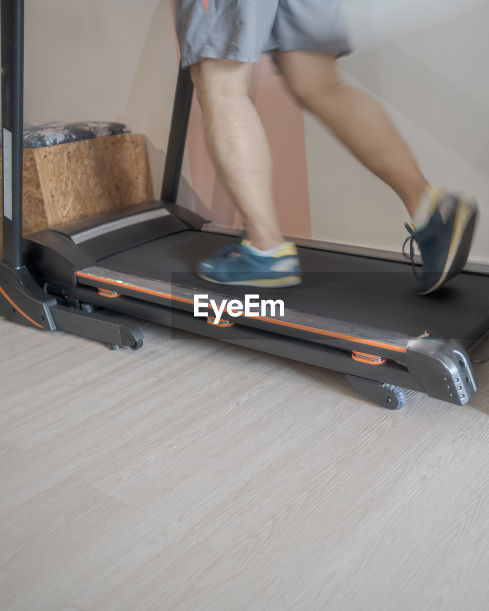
- Which lies at the greater depth: the blue sneaker @ [253, 266] or the metal pole @ [178, 136]?
- the metal pole
- Which lies at the greater depth: the white sock @ [423, 209] or the point at [435, 174]?
- the point at [435, 174]
- Which lies at the greater depth: the orange side rail stripe @ [259, 318] or the osb plywood panel @ [93, 176]?
- the osb plywood panel
